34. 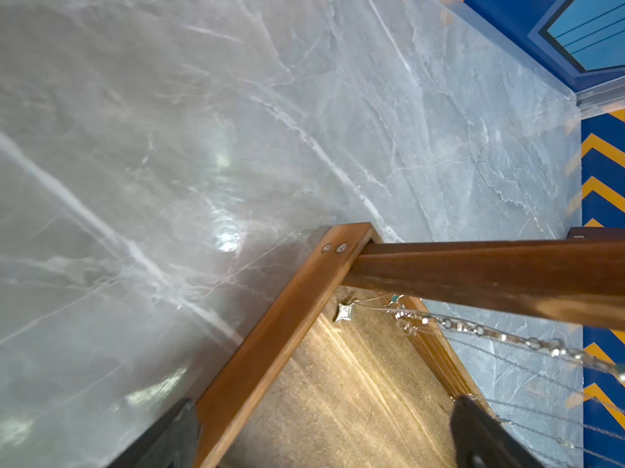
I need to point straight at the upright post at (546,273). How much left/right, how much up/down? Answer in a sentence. You'd go 6.5 centimetres right and 4.4 centimetres up.
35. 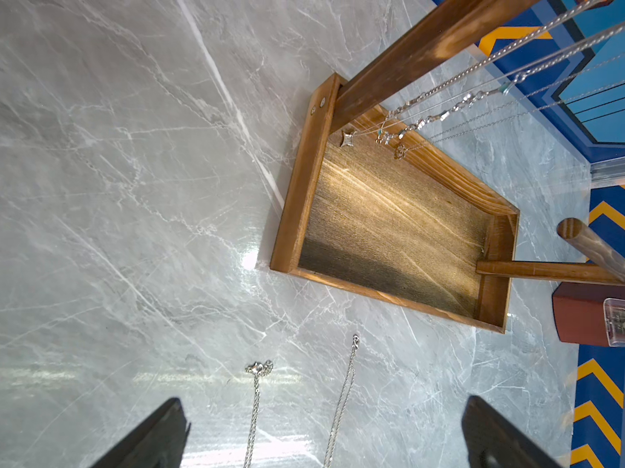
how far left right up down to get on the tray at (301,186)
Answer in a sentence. Move 1.8 centimetres left and 3.1 centimetres up to align with the tray at (301,186).
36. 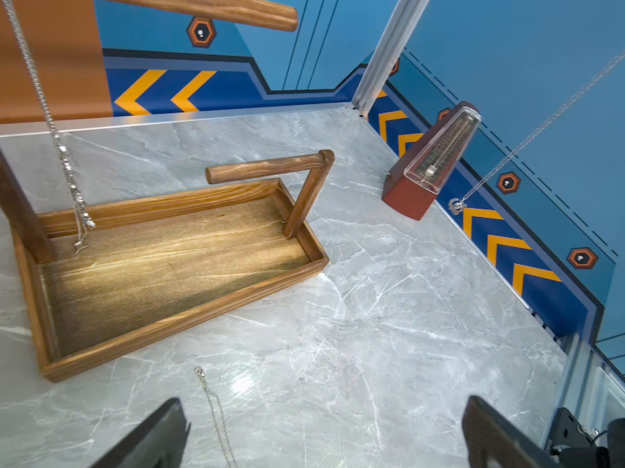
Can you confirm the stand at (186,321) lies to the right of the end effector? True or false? False.
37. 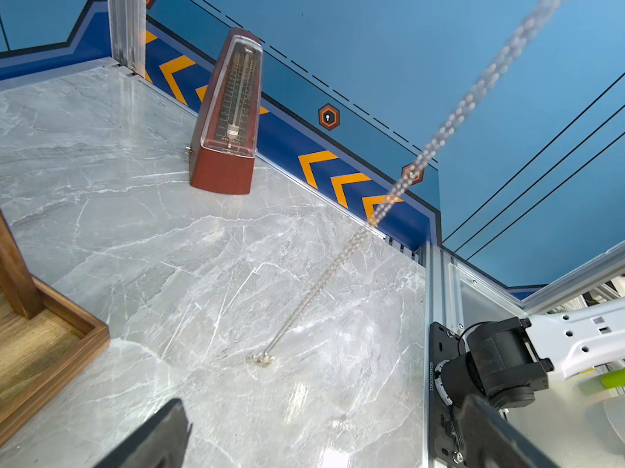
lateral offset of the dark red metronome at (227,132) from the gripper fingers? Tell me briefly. About 13.8 centimetres left.
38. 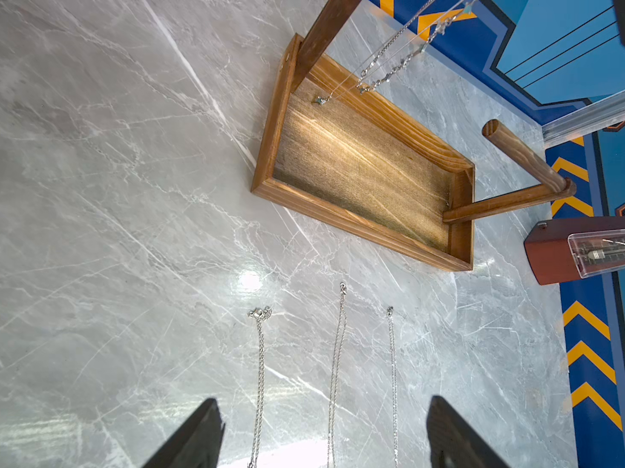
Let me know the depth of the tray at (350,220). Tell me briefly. Looks like 28.9 centimetres.
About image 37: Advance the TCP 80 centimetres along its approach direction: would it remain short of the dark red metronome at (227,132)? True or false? False.
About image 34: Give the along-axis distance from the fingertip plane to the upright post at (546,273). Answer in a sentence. I'd say 1.0 centimetres.
